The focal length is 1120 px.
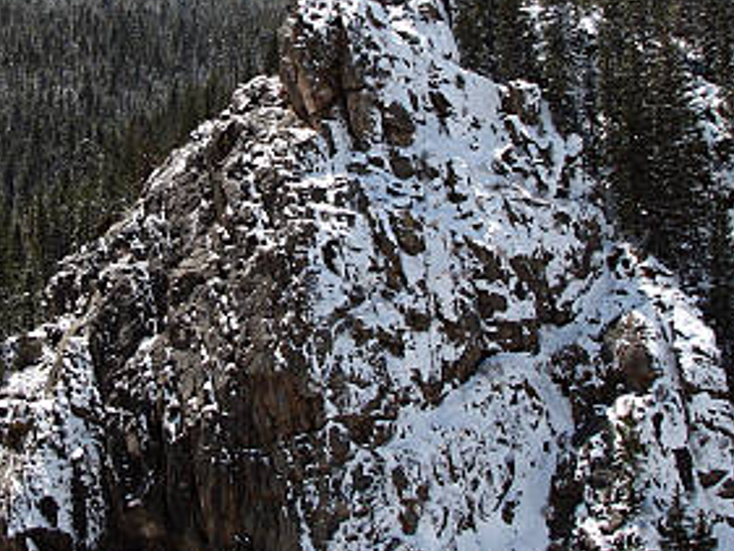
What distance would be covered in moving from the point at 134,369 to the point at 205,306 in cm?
588

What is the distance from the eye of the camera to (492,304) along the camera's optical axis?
66.3 m

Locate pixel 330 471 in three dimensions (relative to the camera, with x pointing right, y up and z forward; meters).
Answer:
(-2.00, -10.01, 59.24)

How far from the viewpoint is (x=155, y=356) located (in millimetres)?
65396

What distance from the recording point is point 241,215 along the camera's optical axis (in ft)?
215

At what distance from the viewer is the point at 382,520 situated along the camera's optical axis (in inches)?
2304

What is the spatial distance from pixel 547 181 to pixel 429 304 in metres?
13.2

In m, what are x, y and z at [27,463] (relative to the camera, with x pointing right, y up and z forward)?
(-18.92, -10.49, 62.06)

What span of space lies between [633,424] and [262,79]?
31866 millimetres

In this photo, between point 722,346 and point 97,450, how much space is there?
120 feet

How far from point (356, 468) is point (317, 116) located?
21.9 m

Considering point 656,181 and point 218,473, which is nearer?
point 218,473

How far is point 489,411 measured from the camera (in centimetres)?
6314

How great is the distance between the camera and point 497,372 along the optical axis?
64.7 metres

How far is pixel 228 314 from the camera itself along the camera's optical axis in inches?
2485

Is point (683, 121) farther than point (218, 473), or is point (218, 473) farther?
point (683, 121)

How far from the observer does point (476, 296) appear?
65913 mm

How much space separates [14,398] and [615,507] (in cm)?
3625

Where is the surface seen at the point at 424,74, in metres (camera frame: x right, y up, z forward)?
(3.65, 12.92, 72.08)

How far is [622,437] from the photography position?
61334 mm
